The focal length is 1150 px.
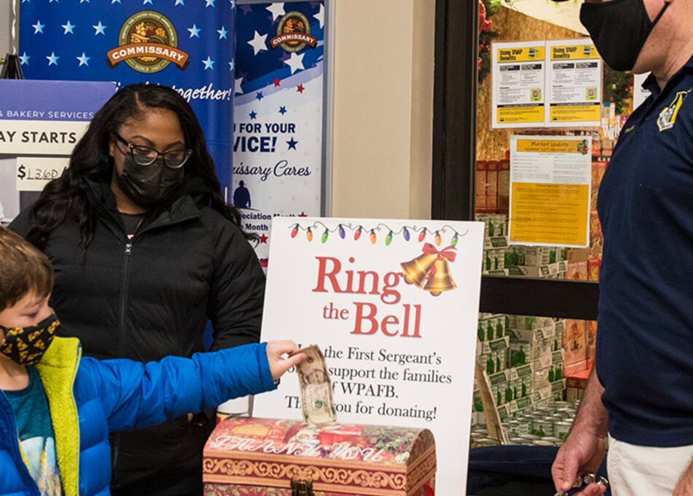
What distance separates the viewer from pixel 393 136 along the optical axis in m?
3.17

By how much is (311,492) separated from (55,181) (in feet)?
3.32

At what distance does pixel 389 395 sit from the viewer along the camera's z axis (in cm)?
224

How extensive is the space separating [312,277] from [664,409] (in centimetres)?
85

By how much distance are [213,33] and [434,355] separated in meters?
1.29

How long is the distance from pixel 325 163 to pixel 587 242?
763 mm

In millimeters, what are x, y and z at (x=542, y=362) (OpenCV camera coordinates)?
(541, 315, 3152)

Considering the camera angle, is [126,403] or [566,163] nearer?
[126,403]

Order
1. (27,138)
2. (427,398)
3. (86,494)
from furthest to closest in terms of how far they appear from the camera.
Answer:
(27,138) > (427,398) > (86,494)

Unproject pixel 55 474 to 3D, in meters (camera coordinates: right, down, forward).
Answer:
(-0.46, 0.35, 1.79)

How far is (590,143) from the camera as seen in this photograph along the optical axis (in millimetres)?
3048

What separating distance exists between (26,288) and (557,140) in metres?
1.74

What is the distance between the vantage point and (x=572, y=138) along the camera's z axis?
10.0 ft

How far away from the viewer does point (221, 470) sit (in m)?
1.89

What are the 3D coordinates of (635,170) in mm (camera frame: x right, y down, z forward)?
(441, -118, 1747)

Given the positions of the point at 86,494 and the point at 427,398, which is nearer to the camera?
the point at 86,494

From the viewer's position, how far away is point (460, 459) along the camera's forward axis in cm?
217

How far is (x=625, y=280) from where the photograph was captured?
1768mm

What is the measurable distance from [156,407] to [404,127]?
1411 mm

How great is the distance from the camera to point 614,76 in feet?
9.87

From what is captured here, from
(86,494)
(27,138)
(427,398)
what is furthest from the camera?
(27,138)

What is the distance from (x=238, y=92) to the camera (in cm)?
339

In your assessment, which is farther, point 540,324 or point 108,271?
point 540,324
